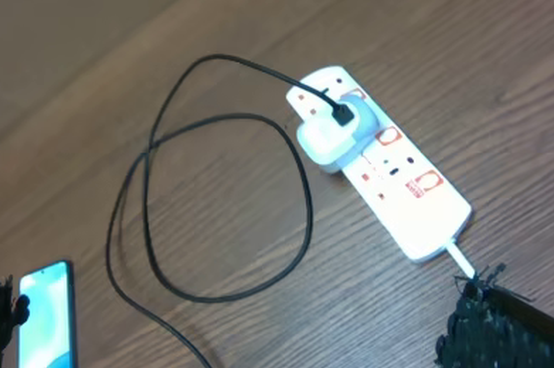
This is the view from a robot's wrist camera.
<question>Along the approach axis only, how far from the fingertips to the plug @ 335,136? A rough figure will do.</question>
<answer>11 in more.</answer>
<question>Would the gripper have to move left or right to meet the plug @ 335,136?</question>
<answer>Right.</answer>
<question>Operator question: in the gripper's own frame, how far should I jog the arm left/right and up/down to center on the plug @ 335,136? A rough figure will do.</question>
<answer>You'd move 3 in right and 4 in down.</answer>
